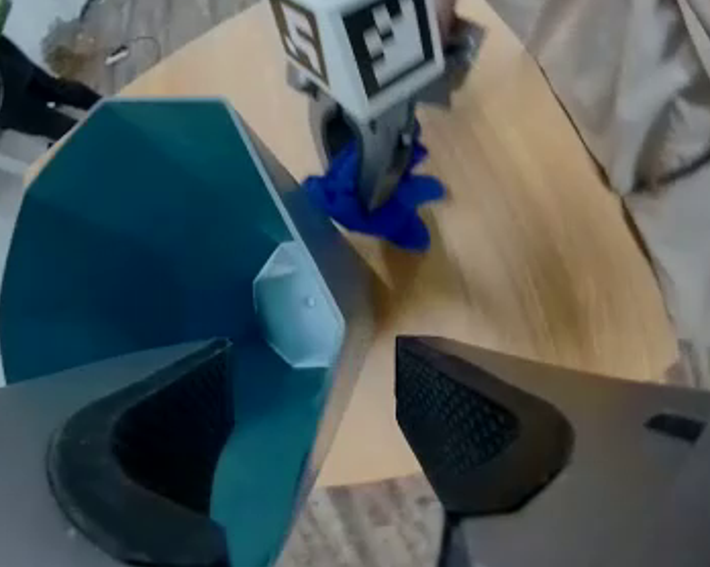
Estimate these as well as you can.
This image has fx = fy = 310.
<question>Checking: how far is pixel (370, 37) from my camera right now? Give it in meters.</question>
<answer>0.113m</answer>
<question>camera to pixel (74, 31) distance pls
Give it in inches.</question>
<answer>60.4in</answer>
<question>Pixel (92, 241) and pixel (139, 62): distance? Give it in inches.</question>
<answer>95.2in</answer>
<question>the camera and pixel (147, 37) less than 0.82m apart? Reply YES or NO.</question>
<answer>NO</answer>
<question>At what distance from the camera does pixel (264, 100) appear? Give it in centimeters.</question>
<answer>42.6cm</answer>
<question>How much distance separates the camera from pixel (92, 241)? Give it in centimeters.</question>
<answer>19.1cm</answer>
